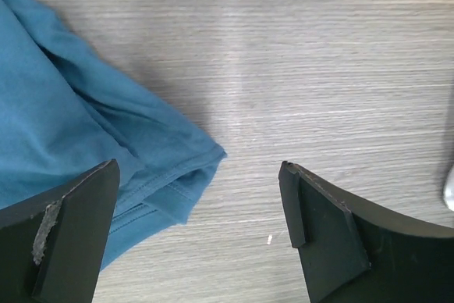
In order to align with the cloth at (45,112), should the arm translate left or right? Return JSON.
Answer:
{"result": "left"}
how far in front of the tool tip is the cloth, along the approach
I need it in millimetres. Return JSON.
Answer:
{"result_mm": 43}
